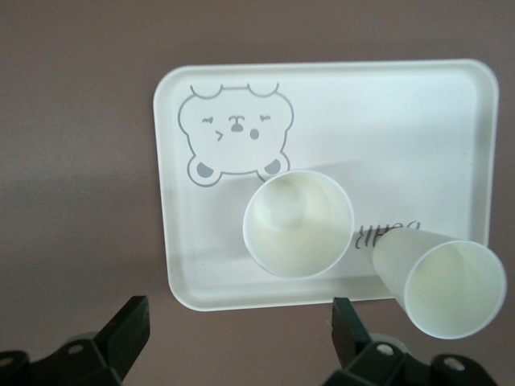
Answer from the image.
> Because of the cup, which side of the frame is the safe lane, right or left?
left
> If I crop the image to keep only what lies right of the gripper, will the cup still be in the crop?
yes
